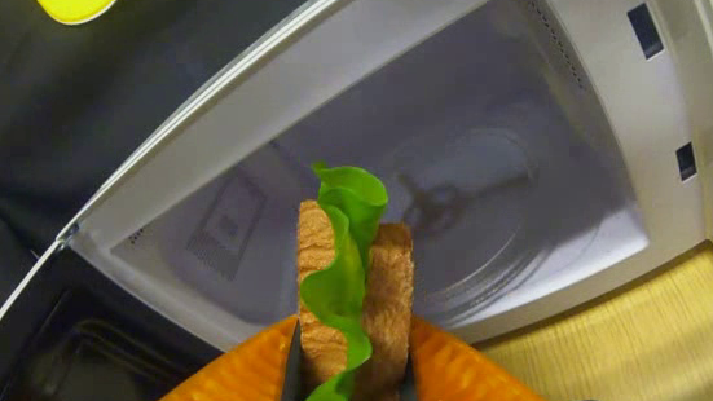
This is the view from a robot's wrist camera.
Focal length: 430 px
**How far back from the lens is the point at (23, 132) (centimeters)? Return JSON.**
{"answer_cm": 54.9}

**What's the depth of the point at (536, 317) in this frame (centimeters)? Return JSON.**
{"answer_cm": 23.9}

**How far back from the lens is the point at (599, 294) (centimeters)? Return JSON.**
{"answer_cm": 21.8}

**If I'm looking through this camera, how far away is the point at (651, 383) (centimeters)? Return JSON.**
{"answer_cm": 15.6}

